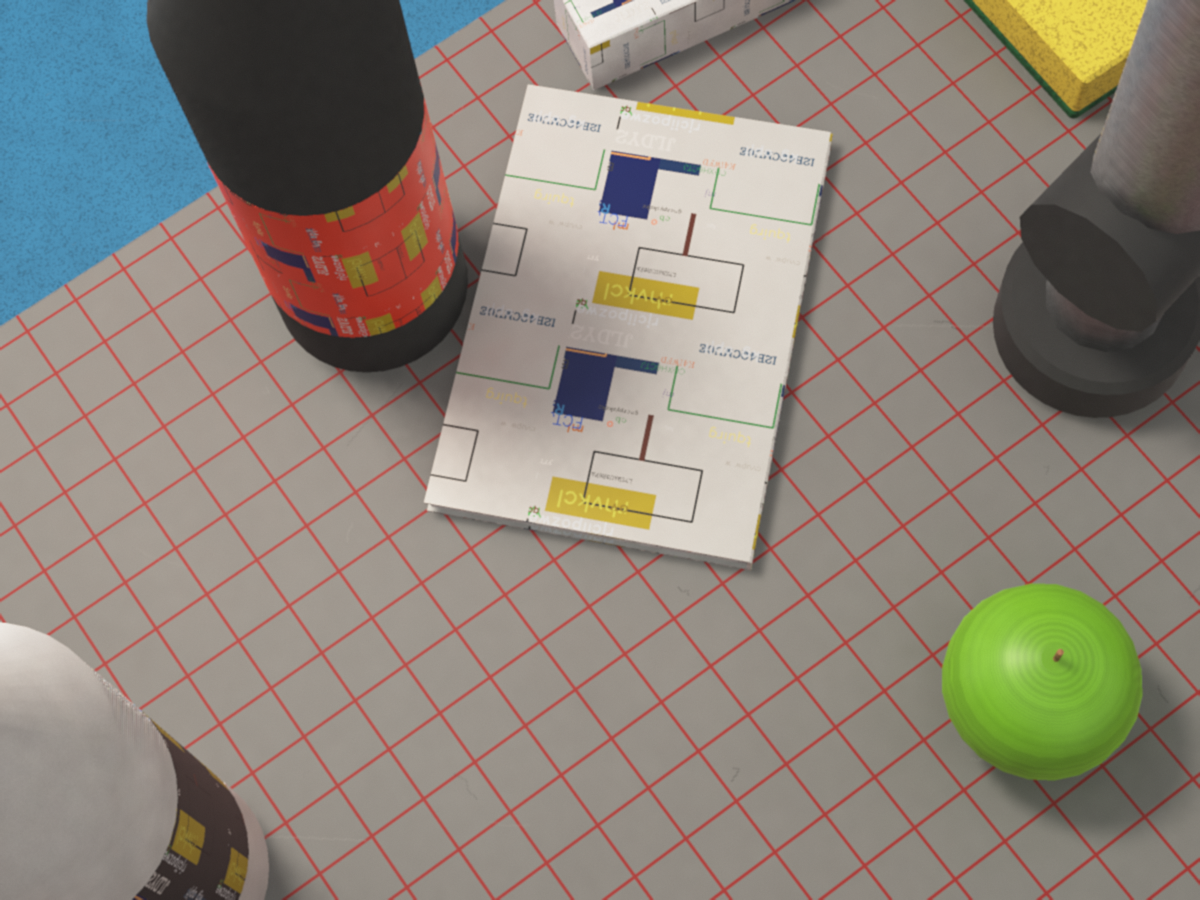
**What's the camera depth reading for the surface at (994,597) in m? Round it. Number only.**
0.80

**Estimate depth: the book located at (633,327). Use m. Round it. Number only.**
0.90

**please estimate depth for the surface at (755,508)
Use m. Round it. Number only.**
0.86

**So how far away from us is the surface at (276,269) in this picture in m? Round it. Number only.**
0.82

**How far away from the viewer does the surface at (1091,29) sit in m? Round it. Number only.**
0.91

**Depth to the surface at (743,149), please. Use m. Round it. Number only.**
0.92

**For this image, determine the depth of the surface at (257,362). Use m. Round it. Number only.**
0.91

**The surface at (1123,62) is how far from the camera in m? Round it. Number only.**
0.91

